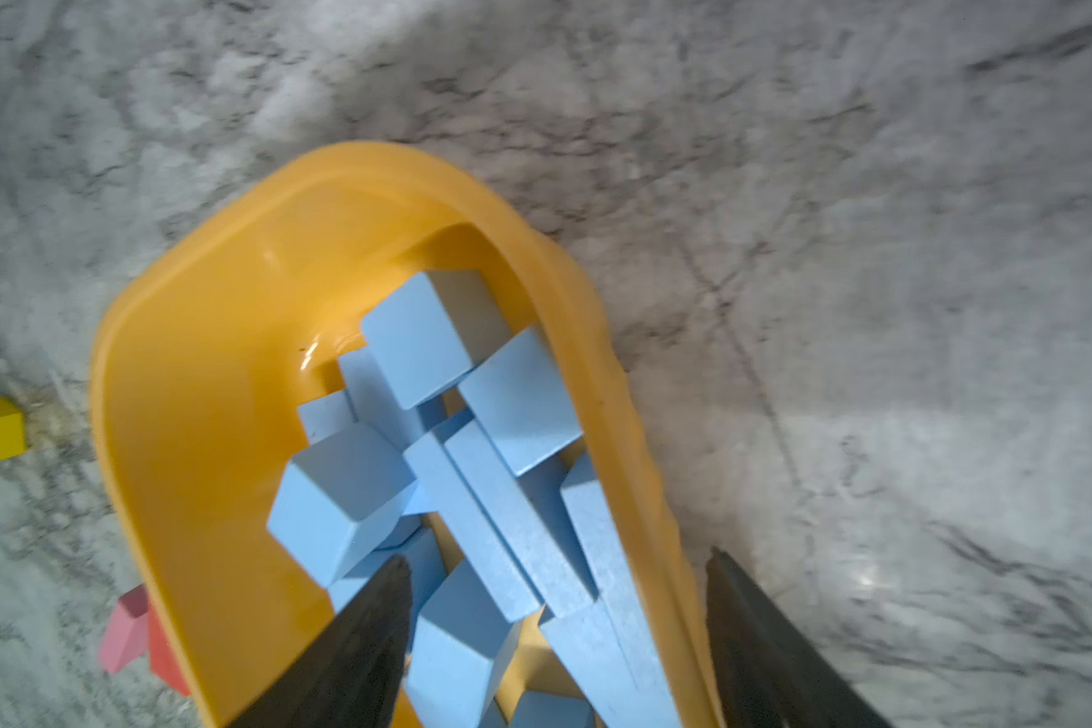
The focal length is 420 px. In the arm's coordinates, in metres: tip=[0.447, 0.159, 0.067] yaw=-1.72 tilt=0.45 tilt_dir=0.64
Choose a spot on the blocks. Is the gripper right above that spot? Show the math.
Blocks: at (442, 448)
Going straight down, the gripper lands at: (585, 530)
Offset right in the picture ≈ -0.044 m
Offset up in the picture ≈ 0.017 m
Picture right, in the arm's axes = (cos(yaw), sin(yaw)) = (cos(-1.72), sin(-1.72)) = (-0.149, -0.989)
Picture up, in the arm's axes = (-sin(yaw), cos(yaw)) = (0.989, -0.149)
Move = offset right × picture right + offset up × picture up = -0.044 × (-0.149, -0.989) + 0.017 × (0.989, -0.149) = (0.023, 0.041) m
Goal = tip + move = (0.447, 0.159) + (0.023, 0.041) = (0.470, 0.200) m
Length of the move = √(0.023² + 0.041²) = 0.047 m
Lined up (within 0.02 m)? 0.047 ≥ 0.02, so no
